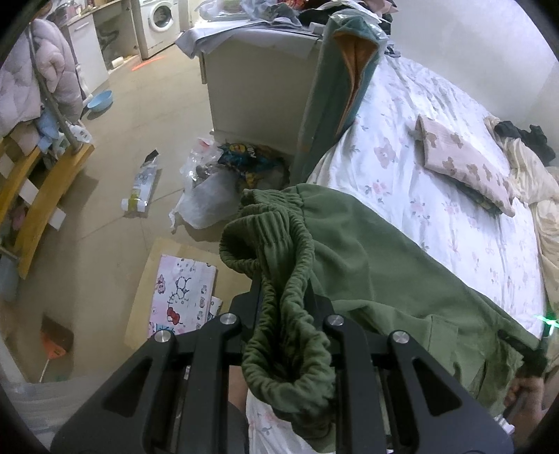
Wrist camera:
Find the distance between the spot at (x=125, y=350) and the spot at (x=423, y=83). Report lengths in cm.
162.1 cm.
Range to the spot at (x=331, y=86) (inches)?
11.1 in.
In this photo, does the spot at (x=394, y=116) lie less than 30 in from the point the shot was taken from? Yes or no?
Yes.
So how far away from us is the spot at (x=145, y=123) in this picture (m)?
0.962 m.
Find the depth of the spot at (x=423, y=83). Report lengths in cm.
65.4 cm.
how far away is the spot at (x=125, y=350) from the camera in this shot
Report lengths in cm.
51.2 cm.
